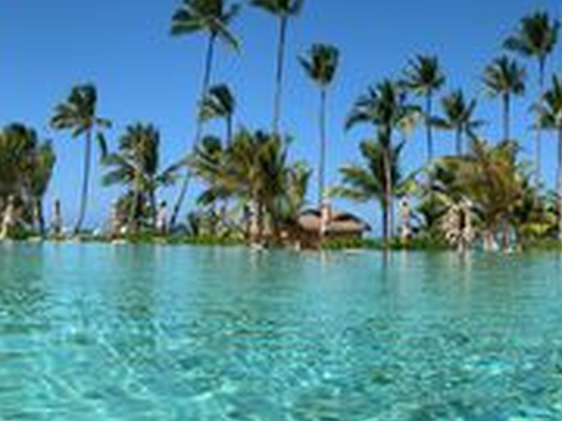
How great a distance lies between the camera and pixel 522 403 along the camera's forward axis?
21.2ft

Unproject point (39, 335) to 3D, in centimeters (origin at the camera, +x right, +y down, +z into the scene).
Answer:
(-154, 93, 1118)

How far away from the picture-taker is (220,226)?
54174 mm

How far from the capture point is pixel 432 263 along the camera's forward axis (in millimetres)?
28833

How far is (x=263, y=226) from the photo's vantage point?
47.3 metres

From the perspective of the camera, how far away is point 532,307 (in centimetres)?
1355

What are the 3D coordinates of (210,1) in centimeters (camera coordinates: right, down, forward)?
(-180, -806, 5472)

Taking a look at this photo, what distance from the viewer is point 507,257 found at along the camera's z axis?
3167 centimetres

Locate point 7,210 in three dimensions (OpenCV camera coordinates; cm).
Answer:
(-958, -5, 6115)

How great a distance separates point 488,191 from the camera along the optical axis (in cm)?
3985

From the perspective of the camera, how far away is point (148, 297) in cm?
1638

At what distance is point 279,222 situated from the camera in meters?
45.6
